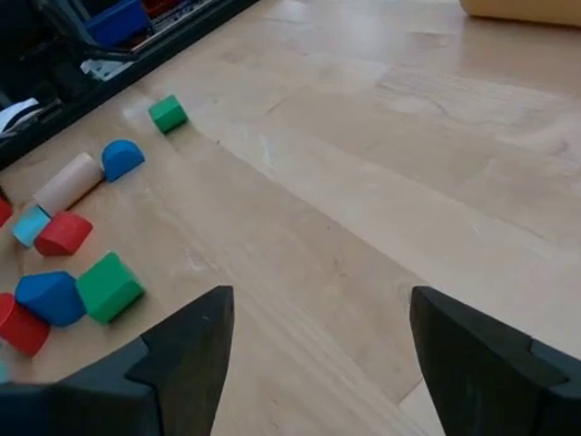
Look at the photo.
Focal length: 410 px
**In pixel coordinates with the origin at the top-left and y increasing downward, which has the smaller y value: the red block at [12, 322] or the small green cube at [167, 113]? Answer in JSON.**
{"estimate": "the small green cube"}

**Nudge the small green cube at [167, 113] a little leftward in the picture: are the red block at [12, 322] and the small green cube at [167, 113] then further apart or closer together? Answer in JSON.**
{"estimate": "closer together"}

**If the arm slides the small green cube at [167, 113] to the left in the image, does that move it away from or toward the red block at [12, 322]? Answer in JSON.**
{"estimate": "toward"}

